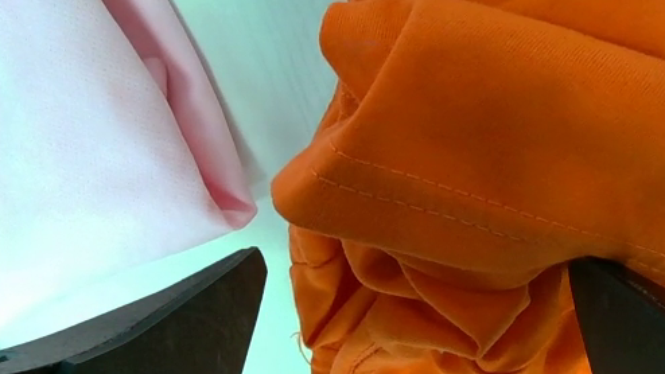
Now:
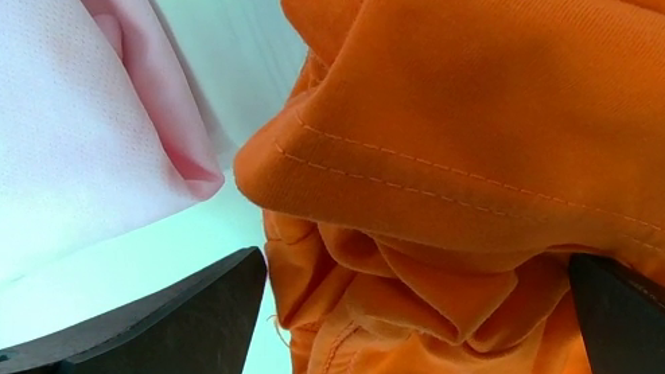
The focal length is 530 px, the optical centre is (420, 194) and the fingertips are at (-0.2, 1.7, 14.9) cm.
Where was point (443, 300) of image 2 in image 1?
[462, 317]
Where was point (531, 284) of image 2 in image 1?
[540, 306]
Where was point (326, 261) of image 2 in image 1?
[349, 284]
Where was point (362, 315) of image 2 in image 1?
[384, 338]
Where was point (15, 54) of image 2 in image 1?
[75, 96]
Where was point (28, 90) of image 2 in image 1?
[85, 129]
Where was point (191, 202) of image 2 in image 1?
[226, 230]
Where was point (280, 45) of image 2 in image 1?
[311, 86]
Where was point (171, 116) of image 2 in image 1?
[210, 151]
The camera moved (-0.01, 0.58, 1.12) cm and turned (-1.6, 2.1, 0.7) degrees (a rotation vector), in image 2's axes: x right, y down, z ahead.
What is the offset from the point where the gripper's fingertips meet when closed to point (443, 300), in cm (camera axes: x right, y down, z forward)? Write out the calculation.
In image 1: (462, 317)
Lens distortion: small
With the camera's turn undone = (462, 317) rotated by (1.6, -2.1, -0.7) degrees = (444, 301)
Disparity in x = 444 − 443 = 1 px, too small to triangulate
Estimated depth ≈ 12.1 cm
Right of the camera = (x − centre x) × depth / focal length = (443 − 420) × 12.1 / 530 = 0.5 cm
Down from the camera = (y − centre y) × depth / focal length = (300 − 194) × 12.1 / 530 = 2.4 cm
From the fingertips = (right, down, depth) − fingertips = (0.5, 2.4, 12.1) − (-0.2, 1.7, 14.9) = (0.7, 0.7, -2.8) cm
Between the fingers? maybe
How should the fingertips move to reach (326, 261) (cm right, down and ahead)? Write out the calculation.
In image 1: (349, 284)
Lens distortion: small
With the camera's turn undone = (349, 284) rotated by (1.6, -2.1, -0.7) degrees = (330, 270)
Disparity in y = 270 − 261 = 9 px, too small to triangulate
Estimated depth ≈ 14.2 cm
Right of the camera = (x − centre x) × depth / focal length = (326 − 420) × 14.2 / 530 = -2.5 cm
Down from the camera = (y − centre y) × depth / focal length = (261 − 194) × 14.2 / 530 = 1.8 cm
From the fingertips = (right, down, depth) − fingertips = (-2.5, 1.8, 14.2) − (-0.2, 1.7, 14.9) = (-2.3, 0.1, -0.7) cm
Between the fingers? maybe
